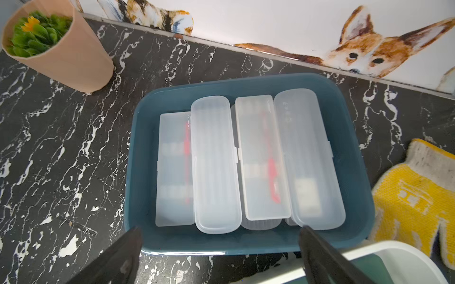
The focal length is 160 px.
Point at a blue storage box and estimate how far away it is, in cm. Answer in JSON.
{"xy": [137, 147], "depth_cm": 26.9}
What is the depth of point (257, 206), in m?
0.246
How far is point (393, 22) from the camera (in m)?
0.274
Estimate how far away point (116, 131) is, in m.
0.347
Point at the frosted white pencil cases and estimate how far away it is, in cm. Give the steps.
Pixel: (216, 167)
Edge pixels: (192, 166), (236, 163)
Size in the image = sqrt((236 - 192)^2 + (166 - 163)^2) = 44 px
Actual size ≈ 7.5 cm
Depth = focal length * actual size / size in the image = 160 * 7.5 / 44 = 27.3 cm
